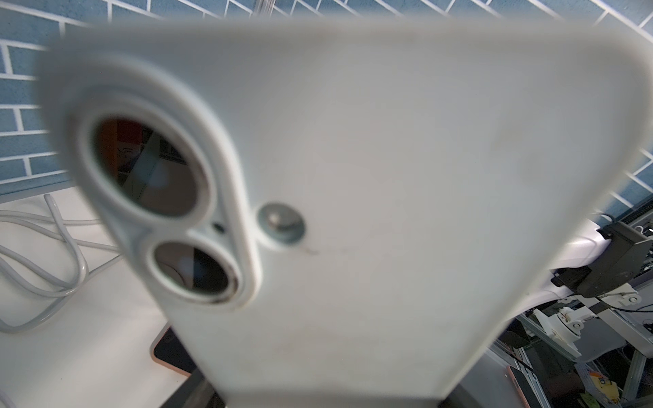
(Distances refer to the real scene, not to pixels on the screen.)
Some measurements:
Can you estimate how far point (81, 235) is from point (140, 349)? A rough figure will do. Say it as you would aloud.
two hundred fifteen millimetres

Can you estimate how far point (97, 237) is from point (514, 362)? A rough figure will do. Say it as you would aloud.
one thousand one hundred fifty-one millimetres

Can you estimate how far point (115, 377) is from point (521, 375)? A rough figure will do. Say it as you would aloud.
one thousand twenty-eight millimetres

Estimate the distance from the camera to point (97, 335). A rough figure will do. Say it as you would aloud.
three hundred four millimetres

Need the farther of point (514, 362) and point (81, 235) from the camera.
point (514, 362)

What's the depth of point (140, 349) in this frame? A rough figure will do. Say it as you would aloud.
three hundred sixteen millimetres

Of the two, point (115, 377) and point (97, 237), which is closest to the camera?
point (115, 377)

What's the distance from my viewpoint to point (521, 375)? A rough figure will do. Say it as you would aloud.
seven hundred fifteen millimetres

